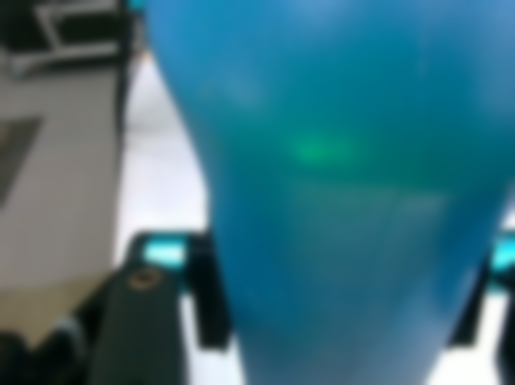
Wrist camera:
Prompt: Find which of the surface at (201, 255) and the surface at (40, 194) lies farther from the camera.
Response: the surface at (40, 194)

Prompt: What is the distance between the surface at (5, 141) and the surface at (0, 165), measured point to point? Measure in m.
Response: roughly 0.19 m

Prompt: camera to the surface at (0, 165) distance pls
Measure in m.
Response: I'd estimate 1.63 m.

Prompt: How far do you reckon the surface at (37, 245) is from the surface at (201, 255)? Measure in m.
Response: 1.44 m

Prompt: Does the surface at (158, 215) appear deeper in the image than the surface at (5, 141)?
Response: no

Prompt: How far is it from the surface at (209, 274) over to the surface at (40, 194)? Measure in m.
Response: approx 1.64 m

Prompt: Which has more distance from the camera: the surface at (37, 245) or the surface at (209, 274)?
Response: The farther one is the surface at (37, 245).

